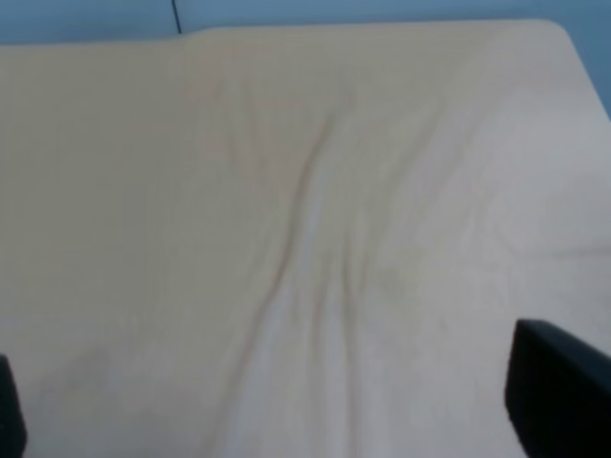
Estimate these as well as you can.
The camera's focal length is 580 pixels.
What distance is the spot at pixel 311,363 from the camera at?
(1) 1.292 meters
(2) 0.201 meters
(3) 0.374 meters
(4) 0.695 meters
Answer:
3
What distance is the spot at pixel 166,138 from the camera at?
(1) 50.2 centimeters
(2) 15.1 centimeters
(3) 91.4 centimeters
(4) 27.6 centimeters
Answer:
1
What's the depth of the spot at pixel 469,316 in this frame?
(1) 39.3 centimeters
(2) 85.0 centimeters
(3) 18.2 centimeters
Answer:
1
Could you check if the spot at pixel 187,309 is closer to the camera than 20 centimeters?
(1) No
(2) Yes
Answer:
1
